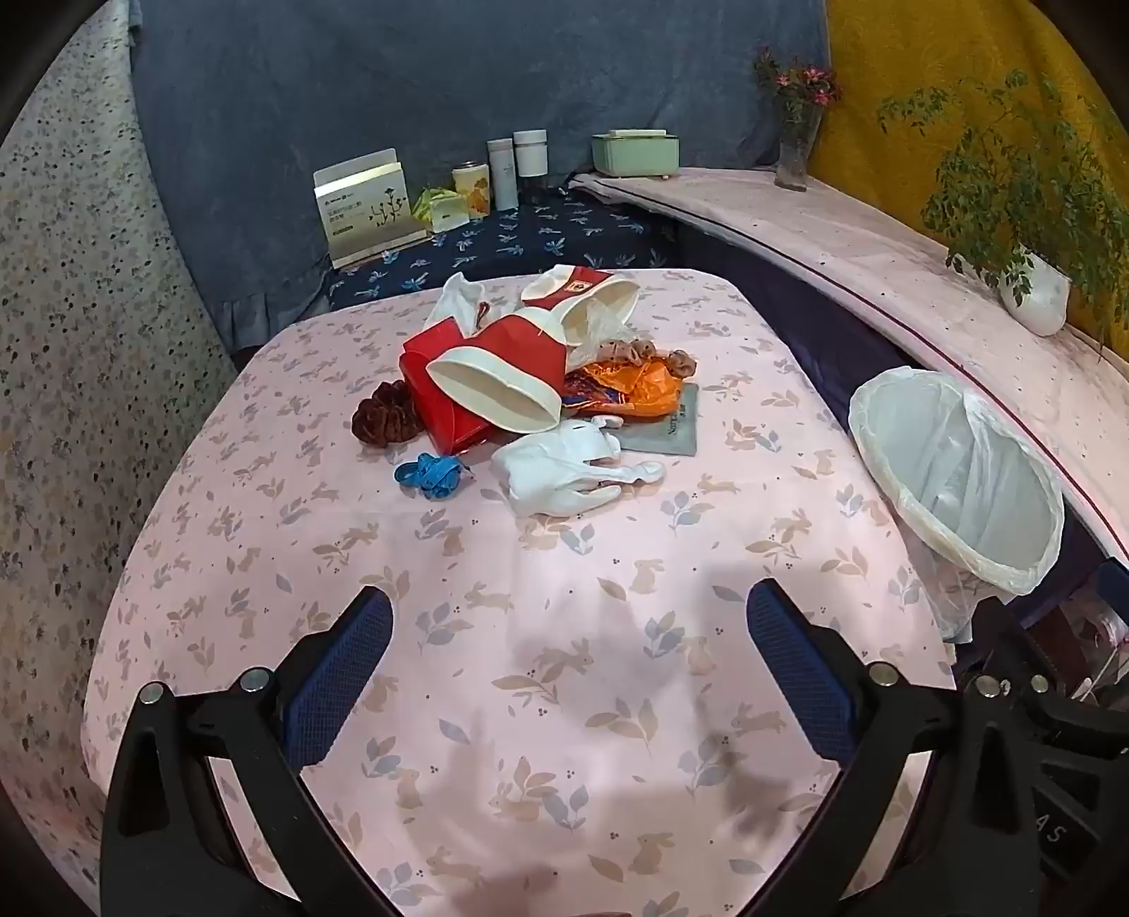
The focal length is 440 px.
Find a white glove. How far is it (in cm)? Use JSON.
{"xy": [564, 474], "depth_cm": 25.4}
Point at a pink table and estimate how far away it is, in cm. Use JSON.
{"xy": [536, 676], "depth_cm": 20.3}
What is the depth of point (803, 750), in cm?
15.7
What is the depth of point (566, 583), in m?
0.240
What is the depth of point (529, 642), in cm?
21.7
